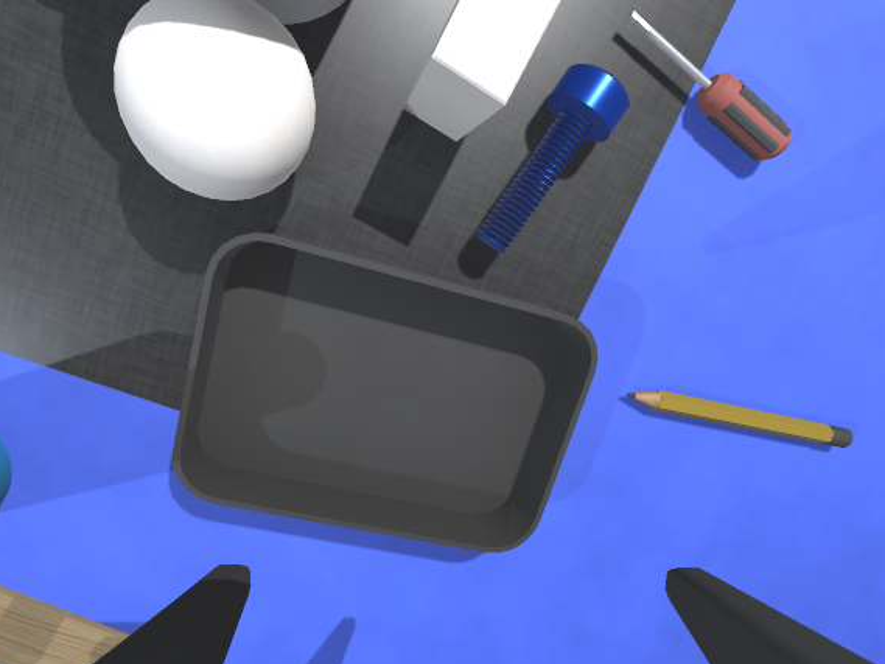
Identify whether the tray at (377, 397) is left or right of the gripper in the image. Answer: Left
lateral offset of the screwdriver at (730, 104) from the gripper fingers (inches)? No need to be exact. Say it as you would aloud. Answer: Five inches to the right
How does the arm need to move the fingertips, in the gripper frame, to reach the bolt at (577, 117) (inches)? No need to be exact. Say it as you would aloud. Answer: Two inches to the right / five inches up / six inches forward
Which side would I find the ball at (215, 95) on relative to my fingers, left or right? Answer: Left
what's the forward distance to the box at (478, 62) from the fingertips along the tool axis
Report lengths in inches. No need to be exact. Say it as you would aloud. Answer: Three inches
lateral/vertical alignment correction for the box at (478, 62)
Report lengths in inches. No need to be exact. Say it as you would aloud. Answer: One inch to the right / five inches up
